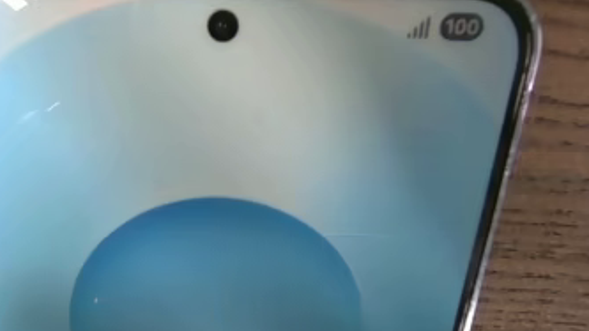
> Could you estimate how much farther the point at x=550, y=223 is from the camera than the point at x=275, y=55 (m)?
0.030 meters
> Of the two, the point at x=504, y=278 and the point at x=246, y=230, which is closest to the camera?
The point at x=246, y=230
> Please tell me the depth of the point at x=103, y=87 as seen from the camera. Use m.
0.059 meters
